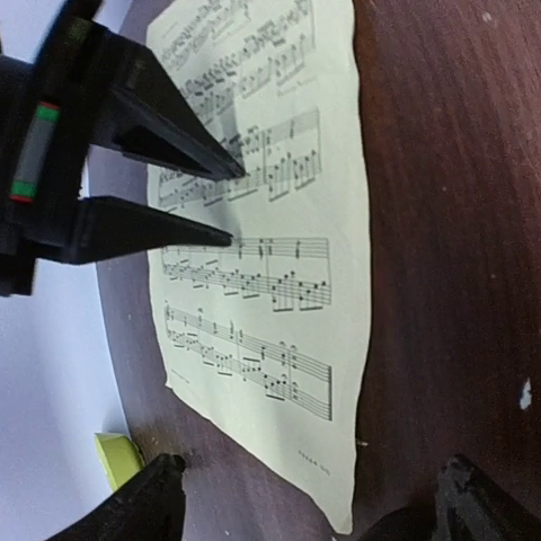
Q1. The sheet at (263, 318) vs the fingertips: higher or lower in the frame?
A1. The sheet at (263, 318) is higher in the frame.

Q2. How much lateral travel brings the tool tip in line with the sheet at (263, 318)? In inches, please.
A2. Just about 0.8 inches to the left.

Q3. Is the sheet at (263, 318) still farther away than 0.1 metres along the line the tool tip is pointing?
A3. nope

